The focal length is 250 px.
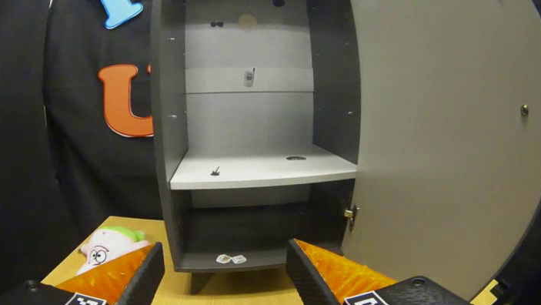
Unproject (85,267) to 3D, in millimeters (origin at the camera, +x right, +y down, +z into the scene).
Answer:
(-409, 319, 391)

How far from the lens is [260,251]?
0.465m

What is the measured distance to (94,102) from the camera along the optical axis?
0.680 meters

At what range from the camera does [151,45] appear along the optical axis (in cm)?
30.4

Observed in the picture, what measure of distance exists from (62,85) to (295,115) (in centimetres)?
83.4

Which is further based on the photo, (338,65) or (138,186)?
(138,186)

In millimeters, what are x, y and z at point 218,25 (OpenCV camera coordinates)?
(-122, -377, 552)

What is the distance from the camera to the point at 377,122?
36.9 centimetres

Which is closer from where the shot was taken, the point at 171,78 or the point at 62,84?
the point at 171,78

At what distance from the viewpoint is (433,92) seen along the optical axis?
9.65 inches

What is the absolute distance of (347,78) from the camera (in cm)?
45.6

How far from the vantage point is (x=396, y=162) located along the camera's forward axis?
328 mm

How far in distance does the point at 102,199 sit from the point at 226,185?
2.267ft

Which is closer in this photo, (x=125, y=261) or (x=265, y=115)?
(x=125, y=261)

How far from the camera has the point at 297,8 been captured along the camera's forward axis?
58.3 centimetres

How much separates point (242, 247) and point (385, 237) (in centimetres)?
28.3

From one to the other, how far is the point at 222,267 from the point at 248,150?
0.315m
